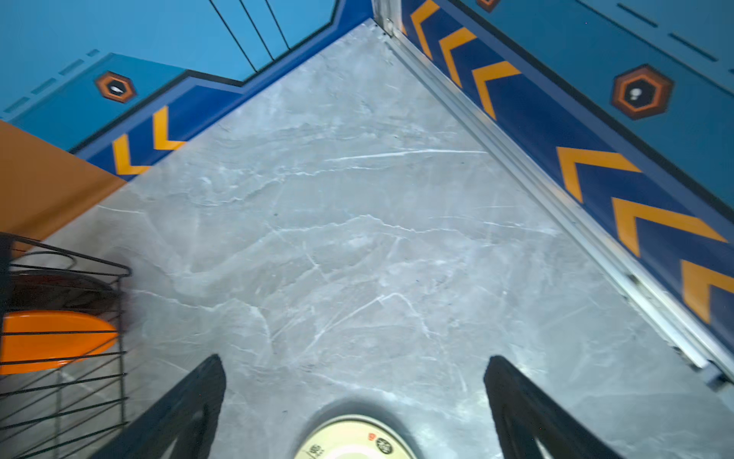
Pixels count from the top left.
### What is the direct line distance between the point at column 408, row 382 and the point at column 556, row 176?
(a) 322 mm (b) 89 mm (c) 169 mm
a

### What's the length of the vector from the point at column 217, row 135 to the point at column 104, row 215?
(a) 1169 mm (b) 535 mm (c) 245 mm (d) 112 mm
c

### camera to the point at column 556, row 176 distance pls
(a) 356 mm (b) 209 mm
a

### depth check: the point at column 63, row 377 vs the point at column 630, row 415, which is farther
(a) the point at column 630, row 415 (b) the point at column 63, row 377
b

### What's the z-distance of the point at column 408, row 382 from the camera?
(a) 472 mm (b) 288 mm
b

### How far into the scene is the point at column 140, row 69, counting from the camera?
(a) 388 mm (b) 665 mm
a

### Length of the straight line joining the point at column 63, row 377 and the point at column 630, row 415?
(a) 2726 mm (b) 706 mm (c) 1387 mm (d) 5356 mm
b

### Say the depth of the point at column 217, row 135.
(a) 767 mm (b) 468 mm (c) 286 mm (d) 175 mm
b

